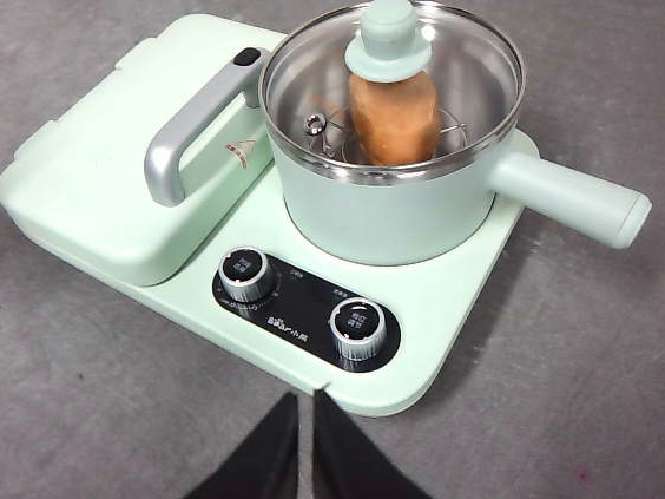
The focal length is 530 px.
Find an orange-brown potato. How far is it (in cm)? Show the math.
Pixel: (394, 115)
Endpoints: (353, 120), (439, 117)
Size in pixels = sqrt((439 - 353)**2 + (120 - 117)**2) = 86 px
True size ~ 5.3 cm
Distance = focal length * true size / size in pixels = 530 * 5.3 / 86 = 32.7 cm
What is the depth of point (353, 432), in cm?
10.0
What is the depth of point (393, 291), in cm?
34.4
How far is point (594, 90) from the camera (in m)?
0.499
